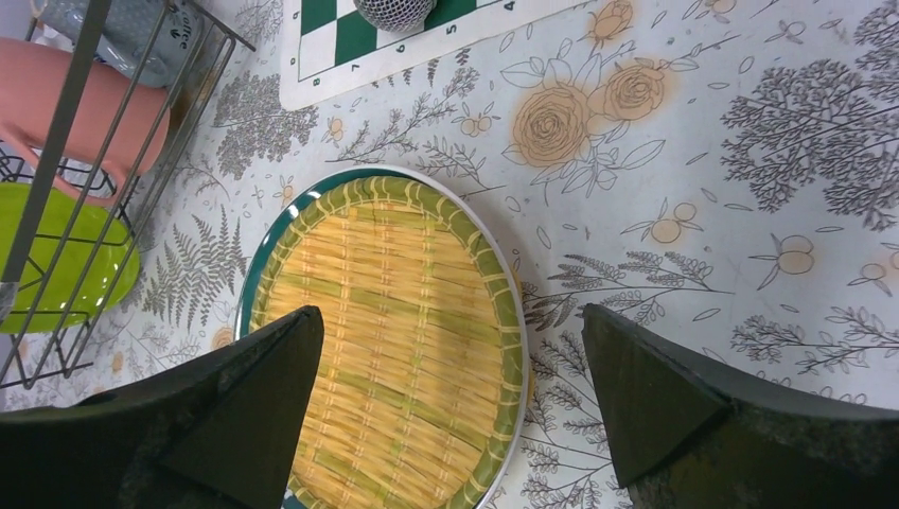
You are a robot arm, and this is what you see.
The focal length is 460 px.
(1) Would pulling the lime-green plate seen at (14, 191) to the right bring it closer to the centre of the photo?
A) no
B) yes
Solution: B
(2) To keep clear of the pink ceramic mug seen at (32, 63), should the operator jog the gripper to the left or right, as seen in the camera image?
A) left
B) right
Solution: B
